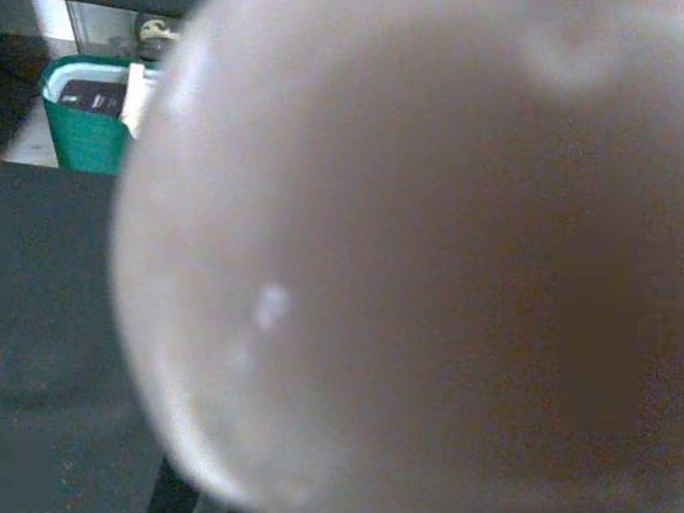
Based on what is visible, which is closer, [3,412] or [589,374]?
[589,374]

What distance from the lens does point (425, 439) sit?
0.235 ft

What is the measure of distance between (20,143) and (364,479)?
1.172 meters

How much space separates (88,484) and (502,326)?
1.033ft

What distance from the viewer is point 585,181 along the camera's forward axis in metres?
0.091

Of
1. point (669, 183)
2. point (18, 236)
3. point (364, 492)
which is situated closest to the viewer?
point (364, 492)

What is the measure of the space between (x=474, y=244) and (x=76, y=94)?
91.9 cm

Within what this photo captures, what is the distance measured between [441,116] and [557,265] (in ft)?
0.137

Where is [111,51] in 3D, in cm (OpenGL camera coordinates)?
(-44.3, 39.4, -93.7)

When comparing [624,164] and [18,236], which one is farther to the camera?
[18,236]

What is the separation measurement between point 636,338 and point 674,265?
17 millimetres

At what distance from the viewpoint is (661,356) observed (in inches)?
3.20

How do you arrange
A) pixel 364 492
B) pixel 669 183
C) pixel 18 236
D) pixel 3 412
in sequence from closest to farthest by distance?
pixel 364 492 < pixel 669 183 < pixel 3 412 < pixel 18 236

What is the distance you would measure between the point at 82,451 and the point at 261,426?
30.0 centimetres

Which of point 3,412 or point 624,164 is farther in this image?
point 3,412

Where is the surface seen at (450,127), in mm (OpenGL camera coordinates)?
(22, 26, -100)

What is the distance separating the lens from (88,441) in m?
0.317

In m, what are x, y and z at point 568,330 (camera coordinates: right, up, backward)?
(0.037, -0.012, -0.081)

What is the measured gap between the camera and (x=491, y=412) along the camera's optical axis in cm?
7.4

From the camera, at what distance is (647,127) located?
0.322 ft

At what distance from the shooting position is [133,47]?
972mm

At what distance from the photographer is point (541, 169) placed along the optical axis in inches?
3.53

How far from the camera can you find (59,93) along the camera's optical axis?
2.670 ft
